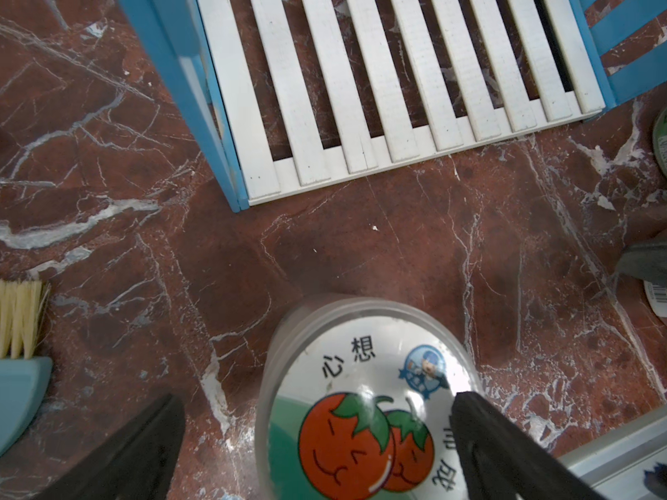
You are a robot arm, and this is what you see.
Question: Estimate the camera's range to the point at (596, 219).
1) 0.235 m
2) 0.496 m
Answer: 1) 0.235 m

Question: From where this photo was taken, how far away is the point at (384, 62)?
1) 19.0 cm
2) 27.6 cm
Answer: 1) 19.0 cm

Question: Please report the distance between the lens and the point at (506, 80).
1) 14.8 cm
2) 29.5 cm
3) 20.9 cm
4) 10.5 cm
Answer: 3) 20.9 cm

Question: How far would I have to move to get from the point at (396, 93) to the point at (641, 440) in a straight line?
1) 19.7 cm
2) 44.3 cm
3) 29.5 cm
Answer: 3) 29.5 cm

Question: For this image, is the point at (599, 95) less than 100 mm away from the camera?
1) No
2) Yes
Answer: 1) No

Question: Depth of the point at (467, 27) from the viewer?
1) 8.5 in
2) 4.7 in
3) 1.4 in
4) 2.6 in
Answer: 1) 8.5 in

